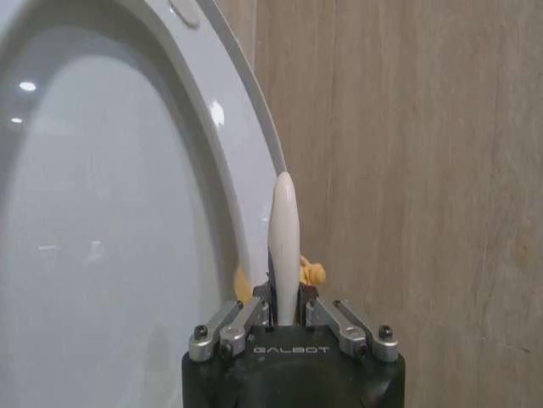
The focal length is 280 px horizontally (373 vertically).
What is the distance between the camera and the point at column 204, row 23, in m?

Somewhere near 0.279 m.

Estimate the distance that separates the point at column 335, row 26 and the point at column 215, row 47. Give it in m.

roughly 0.388 m

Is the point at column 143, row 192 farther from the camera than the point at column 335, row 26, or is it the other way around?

My answer is the point at column 335, row 26.

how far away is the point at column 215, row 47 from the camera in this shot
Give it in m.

Somewhere near 0.279 m.

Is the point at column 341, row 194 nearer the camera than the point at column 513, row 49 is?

no

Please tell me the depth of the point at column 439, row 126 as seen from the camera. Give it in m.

0.460 m or so.

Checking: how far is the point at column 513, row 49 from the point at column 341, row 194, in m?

Somewhere around 0.310 m.

